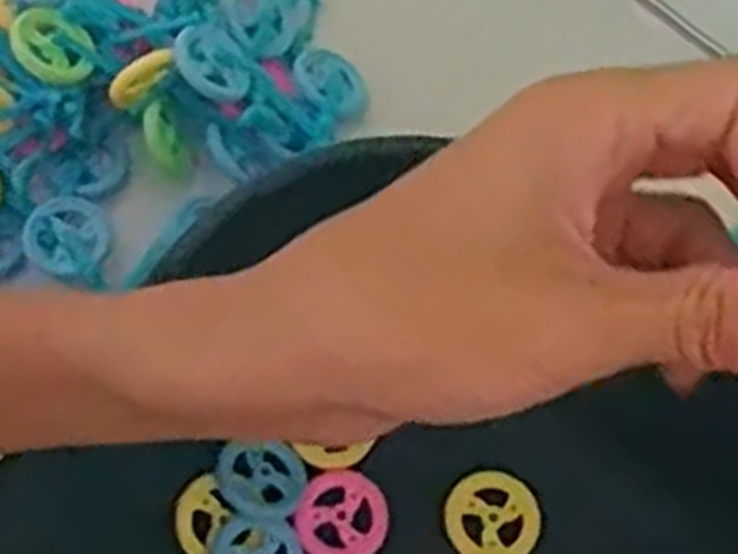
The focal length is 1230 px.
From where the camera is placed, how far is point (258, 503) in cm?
38.8

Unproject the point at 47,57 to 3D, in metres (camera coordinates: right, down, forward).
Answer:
(-0.108, -0.074, 0.403)

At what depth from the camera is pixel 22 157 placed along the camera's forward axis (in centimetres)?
41.7

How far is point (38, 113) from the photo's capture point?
415 mm

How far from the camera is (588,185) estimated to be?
24.3 centimetres

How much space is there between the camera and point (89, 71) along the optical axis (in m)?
0.414

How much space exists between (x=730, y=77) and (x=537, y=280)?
5.8 cm

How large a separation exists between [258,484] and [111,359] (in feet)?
0.464

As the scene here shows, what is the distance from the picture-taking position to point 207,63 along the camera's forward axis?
1.349ft

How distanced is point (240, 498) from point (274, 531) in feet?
0.049

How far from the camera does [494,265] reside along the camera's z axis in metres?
0.236

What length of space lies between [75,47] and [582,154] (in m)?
0.228

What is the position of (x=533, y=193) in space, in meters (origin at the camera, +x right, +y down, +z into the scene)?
(0.032, -0.016, 0.239)

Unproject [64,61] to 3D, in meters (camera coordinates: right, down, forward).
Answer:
(-0.103, -0.073, 0.407)

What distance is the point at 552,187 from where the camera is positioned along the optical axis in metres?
0.239

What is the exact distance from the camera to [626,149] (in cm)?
24.6
